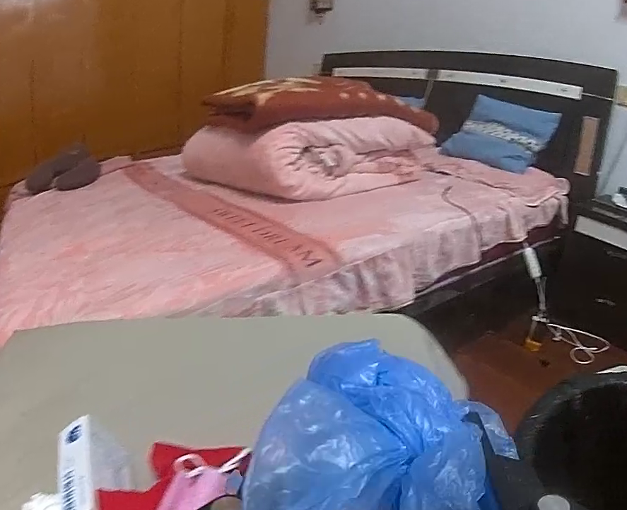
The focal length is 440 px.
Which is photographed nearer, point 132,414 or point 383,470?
point 383,470

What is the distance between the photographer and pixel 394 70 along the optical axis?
2299 mm

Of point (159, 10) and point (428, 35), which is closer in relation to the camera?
point (428, 35)

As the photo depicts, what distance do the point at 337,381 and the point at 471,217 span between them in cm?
119.1

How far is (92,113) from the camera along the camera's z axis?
272.4 cm

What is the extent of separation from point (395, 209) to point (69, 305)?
861 millimetres

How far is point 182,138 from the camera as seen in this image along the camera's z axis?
323.4 cm

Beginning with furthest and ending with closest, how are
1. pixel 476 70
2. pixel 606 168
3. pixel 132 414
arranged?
1. pixel 476 70
2. pixel 606 168
3. pixel 132 414

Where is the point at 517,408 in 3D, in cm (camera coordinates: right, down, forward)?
(55.3, 41.5, 103.4)

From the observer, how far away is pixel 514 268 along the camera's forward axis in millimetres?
1336

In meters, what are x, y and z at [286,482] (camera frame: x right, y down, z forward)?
(-0.006, 0.043, 0.075)

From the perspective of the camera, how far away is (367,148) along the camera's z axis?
1.33 m

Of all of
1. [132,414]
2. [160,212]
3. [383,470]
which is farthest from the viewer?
[160,212]

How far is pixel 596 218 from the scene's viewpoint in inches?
49.81

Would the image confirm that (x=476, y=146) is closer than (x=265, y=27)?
Yes

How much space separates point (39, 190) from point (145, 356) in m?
1.56

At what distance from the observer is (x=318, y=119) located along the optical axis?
3.977 ft

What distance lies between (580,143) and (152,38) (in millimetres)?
2882

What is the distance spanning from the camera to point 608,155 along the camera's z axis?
1474 millimetres

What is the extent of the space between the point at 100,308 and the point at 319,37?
2725 millimetres

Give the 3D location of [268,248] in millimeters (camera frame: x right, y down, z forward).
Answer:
(-96, -14, 914)

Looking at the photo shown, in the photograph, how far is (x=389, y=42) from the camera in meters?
2.34

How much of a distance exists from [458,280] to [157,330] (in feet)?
2.97
